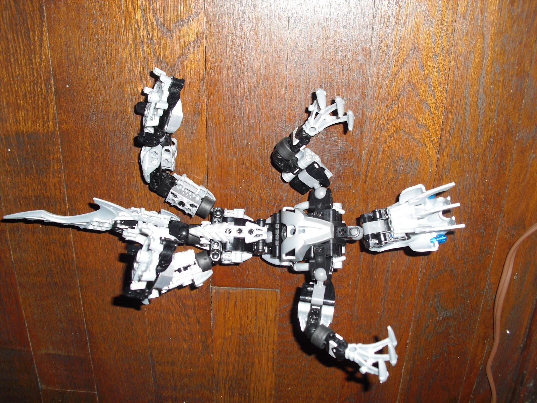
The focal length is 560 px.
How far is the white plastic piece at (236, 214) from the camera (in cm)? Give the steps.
Endpoints: (223, 214), (253, 219)
True size ≈ 2.2 cm
Size in the image = sqrt((253 - 223)^2 + (219 - 214)^2) = 30 px
Depth = focal length * true size / size in the image = 560 * 2.2 / 30 = 41.1 cm
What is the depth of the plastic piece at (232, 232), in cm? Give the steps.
Endpoints: (188, 231), (267, 231)
True size ≈ 5.5 cm
Size in the image = 267 - 188 = 79 px
Depth = focal length * true size / size in the image = 560 * 5.5 / 79 = 39.0 cm
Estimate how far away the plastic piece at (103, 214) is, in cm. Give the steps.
Endpoints: (3, 217), (179, 219)
True size ≈ 12.9 cm
Size in the image = sqrt((179 - 3)^2 + (219 - 217)^2) = 176 px
Depth = focal length * true size / size in the image = 560 * 12.9 / 176 = 41.0 cm
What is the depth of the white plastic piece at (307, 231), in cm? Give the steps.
Endpoints: (296, 207), (296, 261)
True size ≈ 3.7 cm
Size in the image = 261 - 207 = 54 px
Depth = focal length * true size / size in the image = 560 * 3.7 / 54 = 38.4 cm
